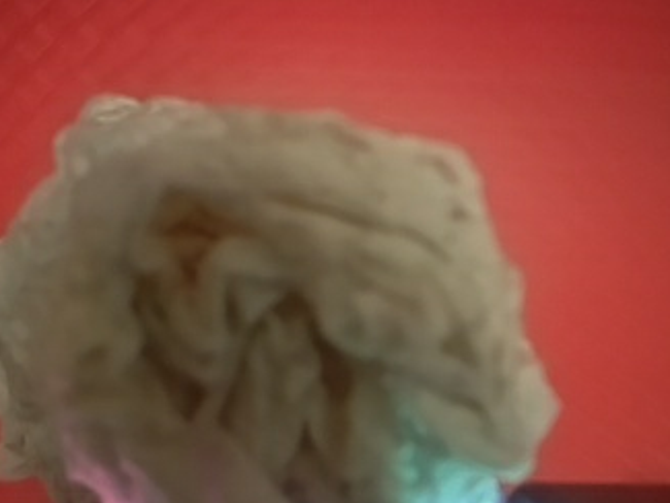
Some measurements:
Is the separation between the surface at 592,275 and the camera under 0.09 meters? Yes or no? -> no
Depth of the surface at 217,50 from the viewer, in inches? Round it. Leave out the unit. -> 7
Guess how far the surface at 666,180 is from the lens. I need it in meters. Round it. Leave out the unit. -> 0.20
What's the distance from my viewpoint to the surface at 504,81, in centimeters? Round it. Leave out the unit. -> 19
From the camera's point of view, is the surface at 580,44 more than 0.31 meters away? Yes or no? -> no
